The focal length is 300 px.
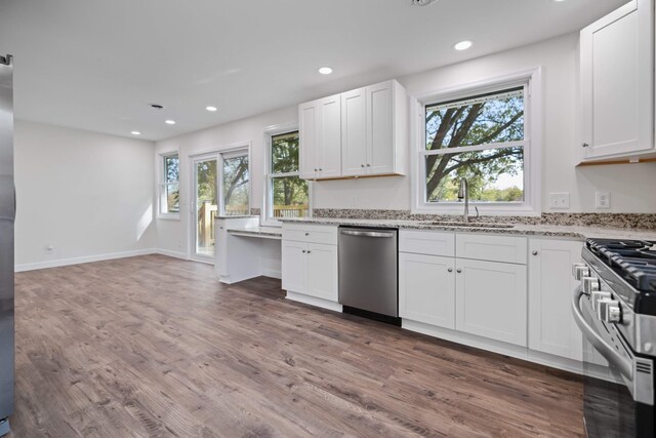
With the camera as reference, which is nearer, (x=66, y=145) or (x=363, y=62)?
(x=363, y=62)

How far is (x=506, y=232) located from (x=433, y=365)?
1.07 metres

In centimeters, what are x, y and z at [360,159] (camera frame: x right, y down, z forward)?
(35, -64, 318)

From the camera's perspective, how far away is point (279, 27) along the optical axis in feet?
7.72

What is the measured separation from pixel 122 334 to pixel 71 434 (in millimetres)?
1204

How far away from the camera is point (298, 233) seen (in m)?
3.28

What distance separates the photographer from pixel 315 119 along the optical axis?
11.5 feet

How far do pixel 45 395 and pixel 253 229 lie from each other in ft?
8.89

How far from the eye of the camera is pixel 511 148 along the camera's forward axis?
2.70 meters

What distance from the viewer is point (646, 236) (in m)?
1.65

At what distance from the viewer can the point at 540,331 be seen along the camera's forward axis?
78.9 inches

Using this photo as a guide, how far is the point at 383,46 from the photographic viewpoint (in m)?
2.62

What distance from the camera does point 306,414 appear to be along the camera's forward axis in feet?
5.15

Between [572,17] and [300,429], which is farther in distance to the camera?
[572,17]

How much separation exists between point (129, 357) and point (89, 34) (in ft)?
8.47

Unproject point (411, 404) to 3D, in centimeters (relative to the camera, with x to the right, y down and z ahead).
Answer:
(46, 103, 165)

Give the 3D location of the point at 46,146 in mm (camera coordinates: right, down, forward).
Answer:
(-4788, -1239, 5047)

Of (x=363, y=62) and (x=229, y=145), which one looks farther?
(x=229, y=145)

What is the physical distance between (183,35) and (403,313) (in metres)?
3.00

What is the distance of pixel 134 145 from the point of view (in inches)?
245

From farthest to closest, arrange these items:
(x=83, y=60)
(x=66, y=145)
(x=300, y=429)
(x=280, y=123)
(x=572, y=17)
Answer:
1. (x=66, y=145)
2. (x=280, y=123)
3. (x=83, y=60)
4. (x=572, y=17)
5. (x=300, y=429)

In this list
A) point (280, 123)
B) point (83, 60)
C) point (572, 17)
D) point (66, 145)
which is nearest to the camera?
point (572, 17)

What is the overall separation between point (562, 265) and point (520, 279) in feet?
0.85
